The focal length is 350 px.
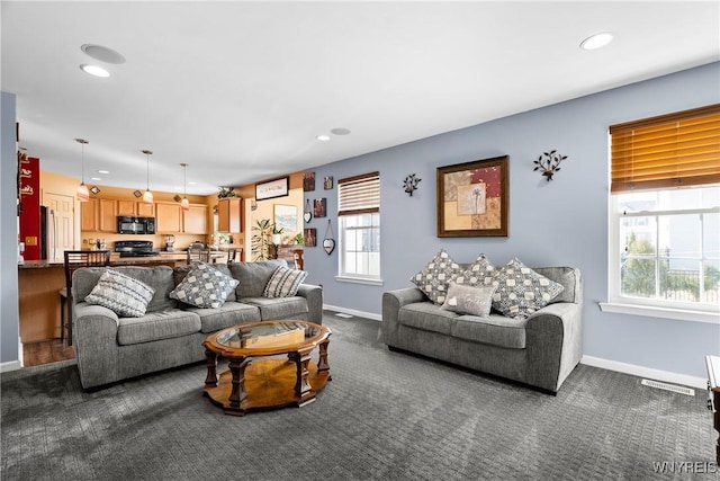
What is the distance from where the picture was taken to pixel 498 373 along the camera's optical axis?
283 centimetres

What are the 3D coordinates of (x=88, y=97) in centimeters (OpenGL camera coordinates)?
(-252, 132, -320)

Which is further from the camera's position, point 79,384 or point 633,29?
point 79,384

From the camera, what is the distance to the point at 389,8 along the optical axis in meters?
1.98

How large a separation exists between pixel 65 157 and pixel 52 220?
201 cm

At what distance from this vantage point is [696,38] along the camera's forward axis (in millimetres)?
2320

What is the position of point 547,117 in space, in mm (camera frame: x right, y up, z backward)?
(1891, 1238, -3486)

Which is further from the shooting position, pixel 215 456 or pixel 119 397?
pixel 119 397

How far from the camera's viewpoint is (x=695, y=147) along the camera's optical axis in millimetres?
2779

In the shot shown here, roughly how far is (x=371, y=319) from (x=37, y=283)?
412cm

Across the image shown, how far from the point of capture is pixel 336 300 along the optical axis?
5.73 meters

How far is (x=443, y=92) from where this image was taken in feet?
10.3

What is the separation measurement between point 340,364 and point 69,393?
212 centimetres

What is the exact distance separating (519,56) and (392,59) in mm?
931

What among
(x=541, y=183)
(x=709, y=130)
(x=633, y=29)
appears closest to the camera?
(x=633, y=29)

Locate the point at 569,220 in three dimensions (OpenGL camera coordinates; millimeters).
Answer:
(2038, 197, -3354)

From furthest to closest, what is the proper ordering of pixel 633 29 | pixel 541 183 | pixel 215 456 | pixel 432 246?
pixel 432 246
pixel 541 183
pixel 633 29
pixel 215 456

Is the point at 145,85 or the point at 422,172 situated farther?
the point at 422,172

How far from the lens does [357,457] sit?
1852 mm

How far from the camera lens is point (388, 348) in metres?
3.68

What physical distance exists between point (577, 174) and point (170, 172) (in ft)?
22.1

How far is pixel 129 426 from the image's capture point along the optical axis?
2.16 metres

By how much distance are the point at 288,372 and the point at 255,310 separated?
96 cm
